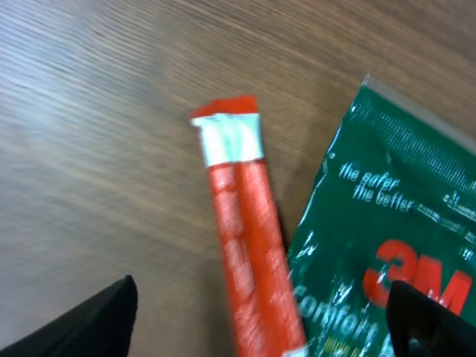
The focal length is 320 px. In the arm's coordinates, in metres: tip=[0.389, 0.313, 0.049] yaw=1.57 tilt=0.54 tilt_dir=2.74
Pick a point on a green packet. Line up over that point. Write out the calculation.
Green packet: pixel (430, 216)
Spot straight below the gripper: (239, 266)
Offset right in the picture ≈ 0.097 m
Offset up in the picture ≈ 0.020 m
Picture right, in the arm's axes = (cos(yaw), sin(yaw)) = (cos(1.57), sin(1.57)) = (0.001, 1.000)
Picture up, in the arm's axes = (-sin(yaw), cos(yaw)) = (-1.000, 0.001)
Move = offset right * picture right + offset up * picture up = 0.097 * (0.001, 1.000) + 0.020 * (-1.000, 0.001) = (-0.020, 0.097) m
New position = tip + move = (0.389, 0.313) + (-0.020, 0.097) = (0.369, 0.410) m
Length of the move = sqrt((-0.020)^2 + 0.097^2) = 0.099 m
Lined up already (within 0.02 m)? 0.099 >= 0.02, so no
